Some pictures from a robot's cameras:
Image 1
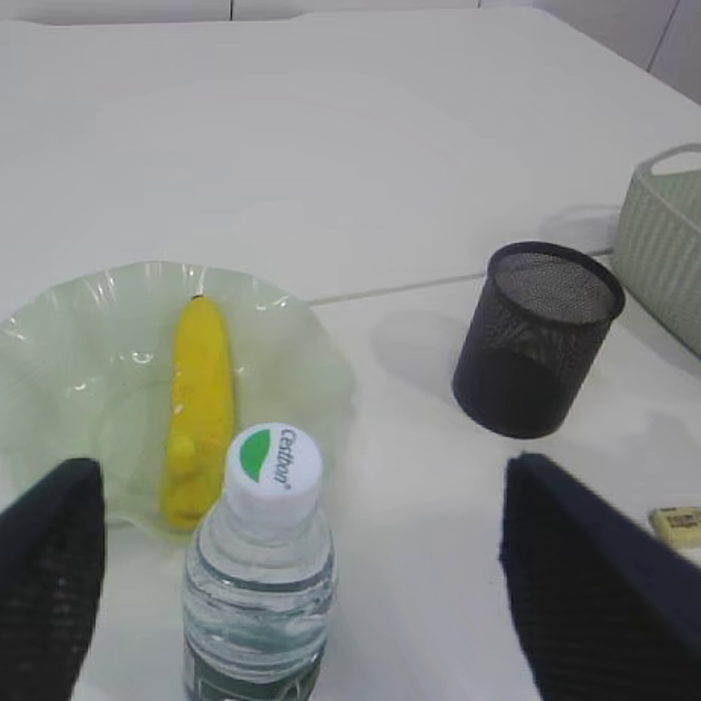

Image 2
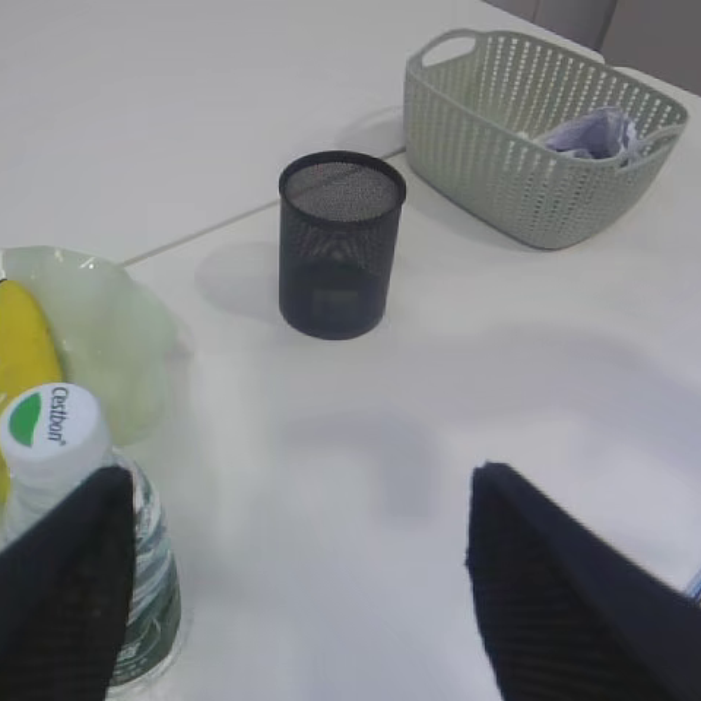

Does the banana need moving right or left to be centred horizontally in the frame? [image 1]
Right
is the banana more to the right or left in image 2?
Left
